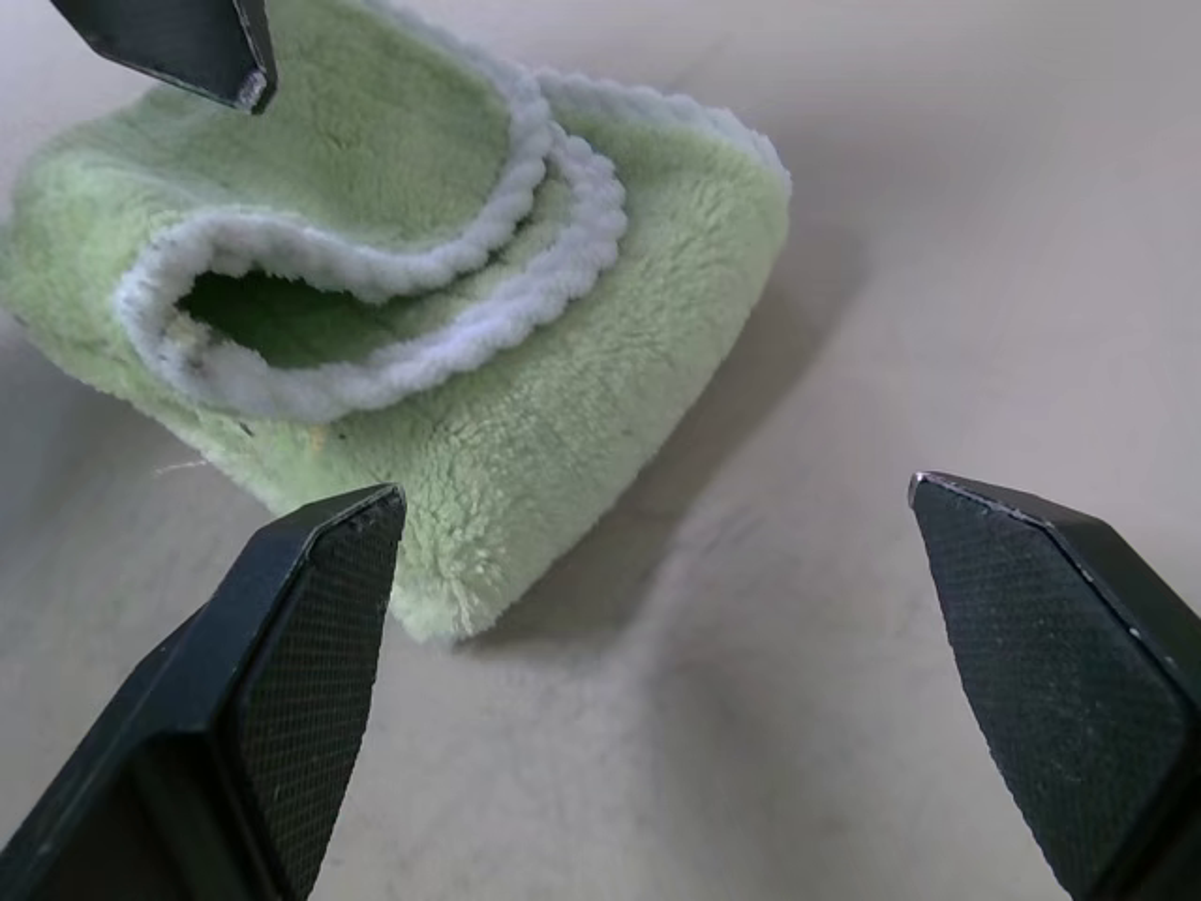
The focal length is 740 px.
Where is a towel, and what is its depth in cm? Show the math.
Position in the image: (460, 276)
Endpoints: (219, 469), (524, 68)
Size in the image = sqrt((524 - 219)^2 + (469 - 68)^2) = 504 px
Real size: about 10.6 cm
Depth = focal length * real size / size in the image = 740 * 10.6 / 504 = 15.6 cm
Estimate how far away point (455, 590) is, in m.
0.126
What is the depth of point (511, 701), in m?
0.128
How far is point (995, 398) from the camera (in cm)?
13.9
